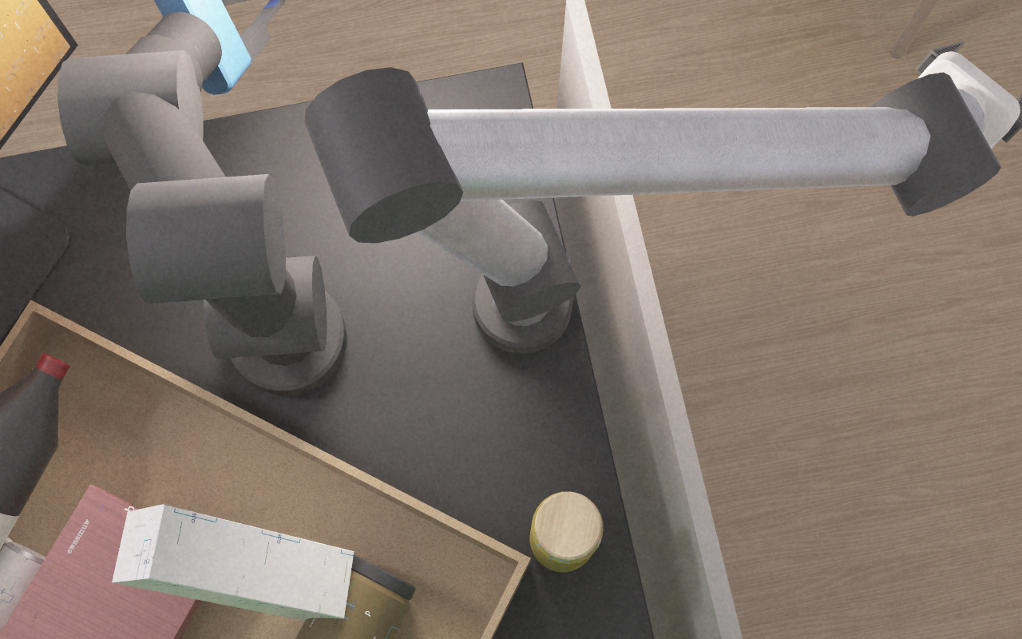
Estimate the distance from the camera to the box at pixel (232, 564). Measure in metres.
1.10
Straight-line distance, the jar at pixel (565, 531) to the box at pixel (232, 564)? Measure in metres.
0.31
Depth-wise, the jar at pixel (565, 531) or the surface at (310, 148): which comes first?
jar at pixel (565, 531)
